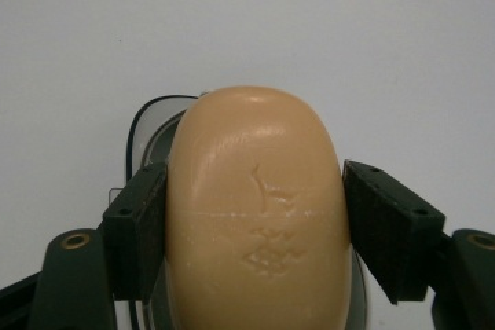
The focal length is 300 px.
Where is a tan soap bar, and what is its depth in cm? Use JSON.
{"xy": [259, 245], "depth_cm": 7.9}
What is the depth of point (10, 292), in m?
0.063
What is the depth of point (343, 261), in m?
0.085
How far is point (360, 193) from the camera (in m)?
0.088
